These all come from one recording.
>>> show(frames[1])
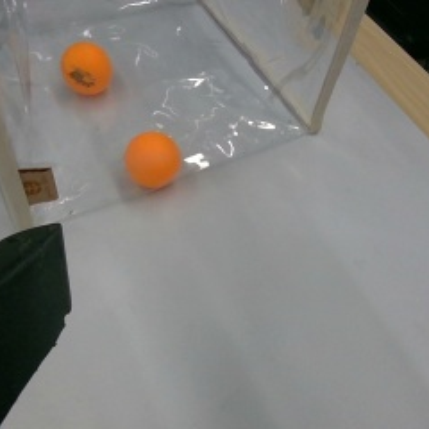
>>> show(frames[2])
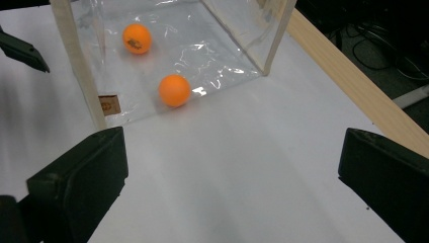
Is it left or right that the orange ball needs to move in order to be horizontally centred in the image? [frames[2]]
right
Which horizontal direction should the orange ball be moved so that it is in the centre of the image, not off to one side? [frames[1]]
right
